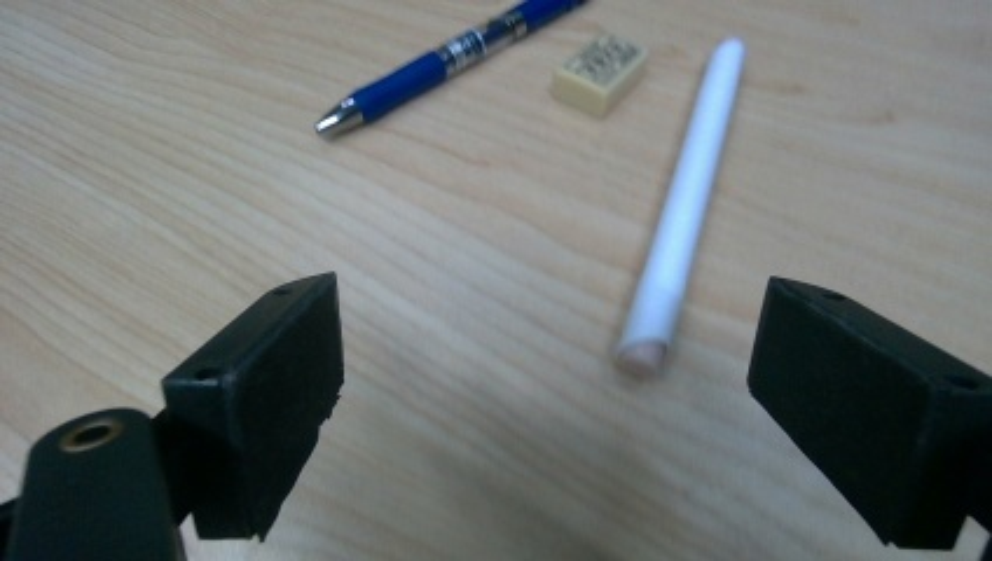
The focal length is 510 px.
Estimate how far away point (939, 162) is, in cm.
17.6
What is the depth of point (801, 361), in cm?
8.4
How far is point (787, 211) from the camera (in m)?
0.164
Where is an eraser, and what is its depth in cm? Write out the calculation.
Position in the image: (600, 73)
Edges: (569, 104), (630, 43)
Size in the image = √((630 - 569)² + (104 - 43)²) = 86 px
Physical size ≈ 3.3 cm
Depth = focal length · physical size / size in the image = 510 · 3.3 / 86 = 19.6 cm
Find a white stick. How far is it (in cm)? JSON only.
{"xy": [651, 319], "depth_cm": 13.3}
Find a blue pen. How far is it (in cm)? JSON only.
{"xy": [345, 122], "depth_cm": 17.9}
